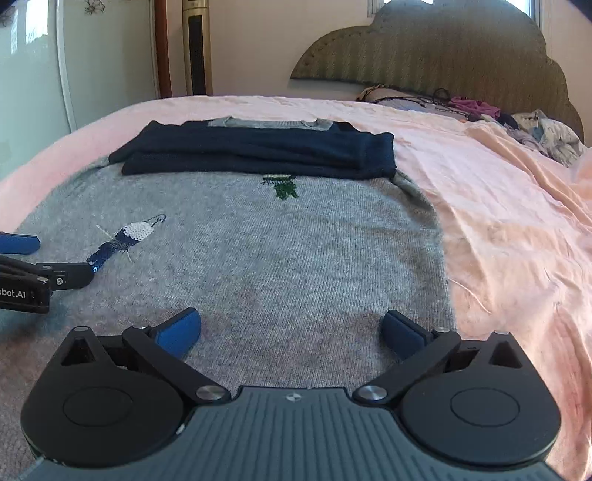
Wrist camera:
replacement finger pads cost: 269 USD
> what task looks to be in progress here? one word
folding
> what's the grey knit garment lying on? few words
on a pink bedspread
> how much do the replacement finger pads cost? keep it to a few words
269 USD
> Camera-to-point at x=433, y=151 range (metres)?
0.350 meters
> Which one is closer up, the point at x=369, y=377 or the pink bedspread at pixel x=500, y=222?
the point at x=369, y=377
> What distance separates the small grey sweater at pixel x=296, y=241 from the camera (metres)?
0.187 meters
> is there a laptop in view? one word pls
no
